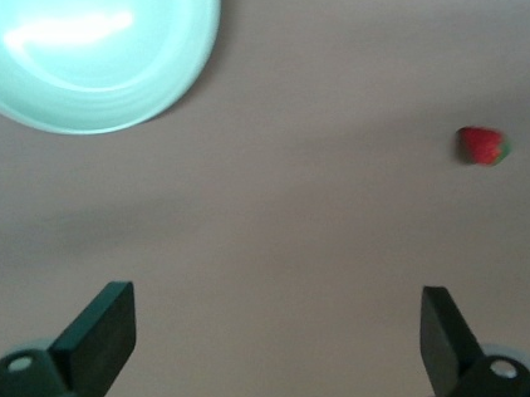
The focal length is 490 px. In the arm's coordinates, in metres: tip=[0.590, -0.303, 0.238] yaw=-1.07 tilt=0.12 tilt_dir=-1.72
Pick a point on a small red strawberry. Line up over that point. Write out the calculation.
Small red strawberry: pixel (482, 145)
Going straight down, the gripper lands at: (269, 158)
Gap right in the picture ≈ 0.172 m
Gap up in the picture ≈ 0.008 m
Picture right, in the arm's axes = (cos(yaw), sin(yaw)) = (cos(-1.07), sin(-1.07)) = (0.480, -0.877)
Picture up, in the arm's axes = (-sin(yaw), cos(yaw)) = (0.877, 0.480)
Move = gap right × picture right + gap up × picture up = 0.172 × (0.480, -0.877) + 0.008 × (0.877, 0.480) = (0.090, -0.147) m
New position = tip + move = (0.590, -0.303) + (0.090, -0.147) = (0.680, -0.450) m
Distance to move = √(0.090² + (-0.147)²) = 0.172 m
Lined up before the move (within 0.02 m)? 0.172 ≥ 0.02, so no
